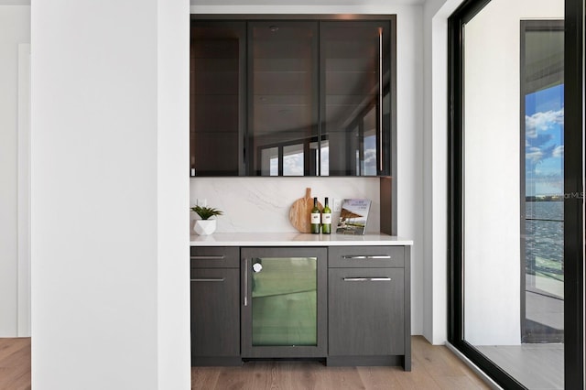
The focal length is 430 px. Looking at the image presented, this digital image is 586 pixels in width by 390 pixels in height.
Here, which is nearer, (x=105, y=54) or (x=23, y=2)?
(x=105, y=54)

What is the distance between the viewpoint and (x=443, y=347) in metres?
3.19

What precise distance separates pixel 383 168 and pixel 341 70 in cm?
80

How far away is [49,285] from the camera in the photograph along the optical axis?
49.6 inches

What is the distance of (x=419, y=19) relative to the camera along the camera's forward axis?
3432 mm

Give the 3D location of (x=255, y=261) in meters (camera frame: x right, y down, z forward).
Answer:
(-0.25, 0.44, 2.83)

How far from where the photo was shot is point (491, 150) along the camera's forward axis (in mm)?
2617

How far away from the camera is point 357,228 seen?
11.0 feet

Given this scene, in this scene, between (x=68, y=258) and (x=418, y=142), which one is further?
(x=418, y=142)

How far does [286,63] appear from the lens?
323 cm

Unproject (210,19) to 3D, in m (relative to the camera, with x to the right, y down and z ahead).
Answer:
(-0.63, -1.34, 3.27)

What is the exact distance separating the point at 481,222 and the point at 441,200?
46 cm

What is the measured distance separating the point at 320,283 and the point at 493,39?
1.86 m

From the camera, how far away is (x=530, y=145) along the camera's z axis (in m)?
2.18

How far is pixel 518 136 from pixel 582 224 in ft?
2.09

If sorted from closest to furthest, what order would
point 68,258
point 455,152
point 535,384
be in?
point 68,258, point 535,384, point 455,152

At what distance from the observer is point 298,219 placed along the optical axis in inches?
137

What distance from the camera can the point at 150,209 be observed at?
1.26m

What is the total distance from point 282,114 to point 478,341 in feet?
6.82

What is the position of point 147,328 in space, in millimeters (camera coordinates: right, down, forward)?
(-430, 395, 1265)

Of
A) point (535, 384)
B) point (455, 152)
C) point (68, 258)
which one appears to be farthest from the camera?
point (455, 152)

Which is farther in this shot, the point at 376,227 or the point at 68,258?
the point at 376,227

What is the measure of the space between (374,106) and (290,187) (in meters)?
0.93
